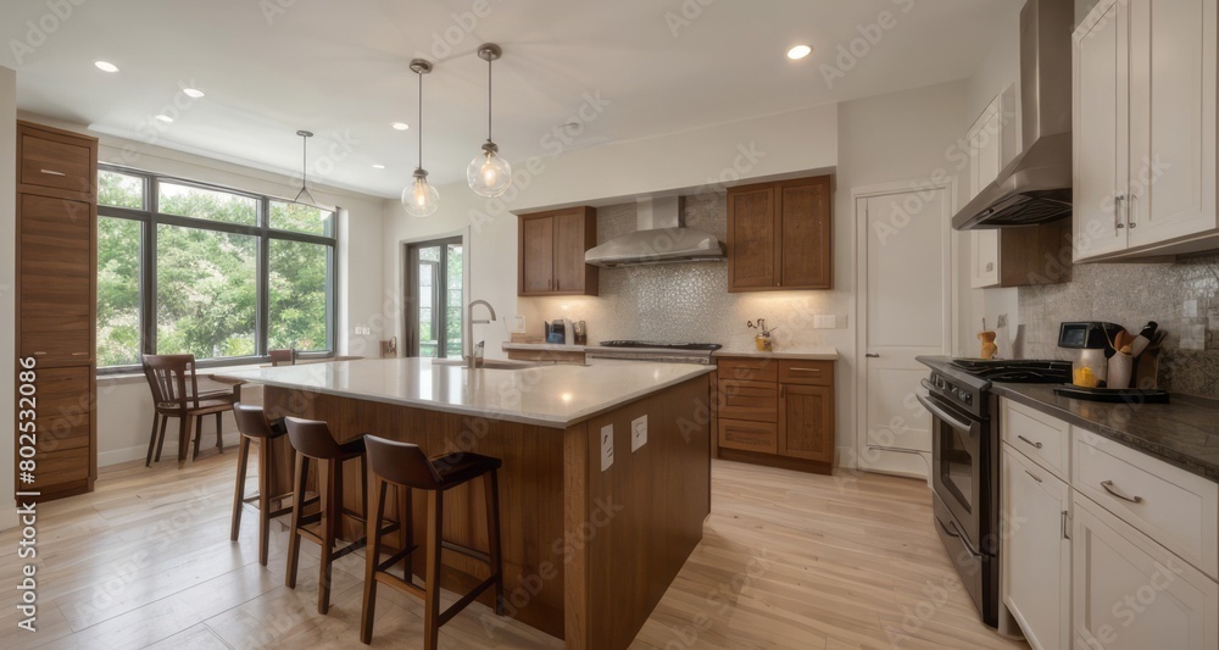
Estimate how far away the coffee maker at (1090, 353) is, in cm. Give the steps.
Endpoints: (1059, 328), (1124, 328)
True size ≈ 24.0 cm
Size in the image = 1124 - 1059 = 65 px
Focal length ≈ 460 px
Distance from the camera = focal length * true size / size in the image = 460 * 24.0 / 65 = 169.8 cm
